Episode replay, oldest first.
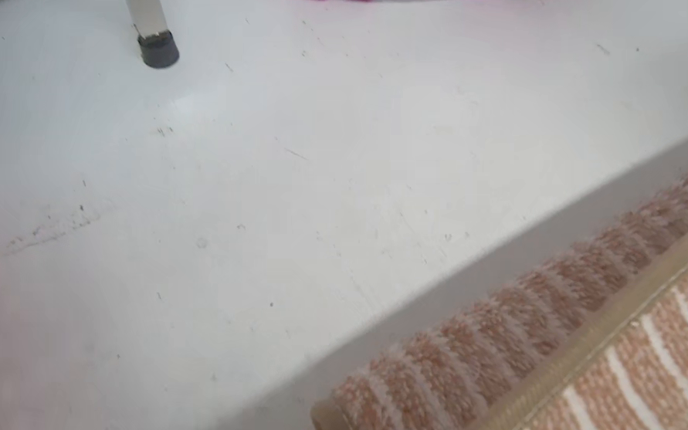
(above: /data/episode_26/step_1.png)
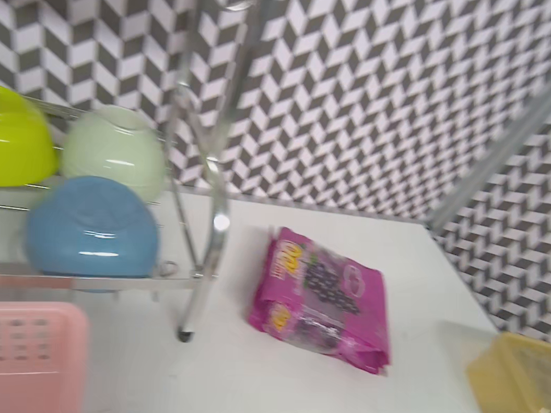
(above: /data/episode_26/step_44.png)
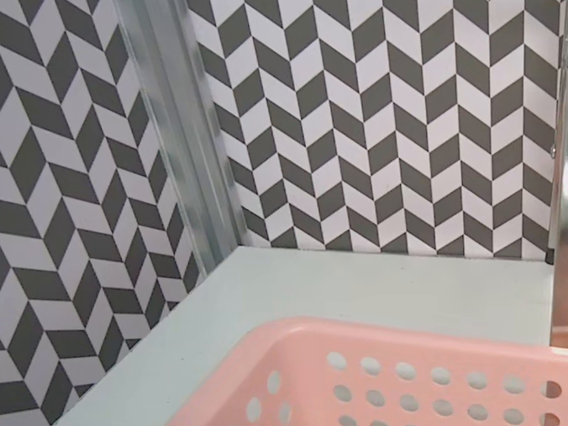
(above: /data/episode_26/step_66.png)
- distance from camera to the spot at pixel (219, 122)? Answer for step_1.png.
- 9.3 inches
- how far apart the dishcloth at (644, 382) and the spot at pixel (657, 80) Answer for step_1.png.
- 7.4 inches
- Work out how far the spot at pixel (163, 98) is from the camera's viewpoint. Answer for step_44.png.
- 18.7 inches
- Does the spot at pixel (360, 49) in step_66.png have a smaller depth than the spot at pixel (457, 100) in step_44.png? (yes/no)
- Yes
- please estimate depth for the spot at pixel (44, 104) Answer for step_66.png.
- 16.9 inches
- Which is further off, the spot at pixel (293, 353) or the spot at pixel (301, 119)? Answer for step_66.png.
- The spot at pixel (301, 119)
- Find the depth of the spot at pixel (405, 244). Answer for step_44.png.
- 28.5 inches
